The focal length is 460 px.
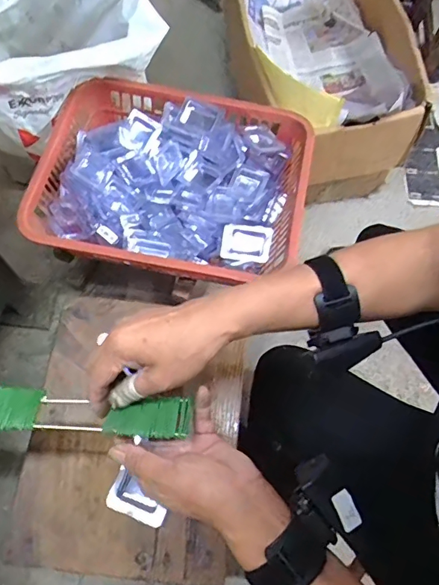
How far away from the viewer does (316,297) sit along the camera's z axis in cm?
37.4

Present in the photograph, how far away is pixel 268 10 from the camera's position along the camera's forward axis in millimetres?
1504

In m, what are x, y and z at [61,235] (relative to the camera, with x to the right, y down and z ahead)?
(-0.299, -0.109, 0.861)

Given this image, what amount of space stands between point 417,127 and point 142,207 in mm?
664

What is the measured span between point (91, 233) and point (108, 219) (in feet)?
0.165

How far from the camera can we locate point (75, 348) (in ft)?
1.965

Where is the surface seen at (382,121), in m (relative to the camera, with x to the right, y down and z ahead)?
(0.365, -0.385, 1.027)

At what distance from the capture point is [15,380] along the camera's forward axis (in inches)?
43.38

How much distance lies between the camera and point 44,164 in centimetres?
85.1

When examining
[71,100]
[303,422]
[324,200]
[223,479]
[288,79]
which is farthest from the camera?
[324,200]

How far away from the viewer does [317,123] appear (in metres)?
1.050

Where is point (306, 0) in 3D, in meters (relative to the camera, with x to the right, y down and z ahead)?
(0.288, -0.971, 1.512)

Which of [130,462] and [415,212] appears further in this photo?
[415,212]

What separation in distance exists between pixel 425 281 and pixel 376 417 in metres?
0.253

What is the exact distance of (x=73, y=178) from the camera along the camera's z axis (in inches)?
33.02

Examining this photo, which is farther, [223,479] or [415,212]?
[415,212]

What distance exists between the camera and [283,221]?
0.892 m

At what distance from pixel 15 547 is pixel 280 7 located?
1.665 metres

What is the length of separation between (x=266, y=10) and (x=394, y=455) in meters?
1.474

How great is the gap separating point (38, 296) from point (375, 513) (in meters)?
0.843

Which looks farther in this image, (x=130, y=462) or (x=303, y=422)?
(x=303, y=422)

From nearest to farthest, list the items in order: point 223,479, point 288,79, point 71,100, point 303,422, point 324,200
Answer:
point 223,479 → point 303,422 → point 71,100 → point 288,79 → point 324,200

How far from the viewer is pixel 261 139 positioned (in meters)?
0.919
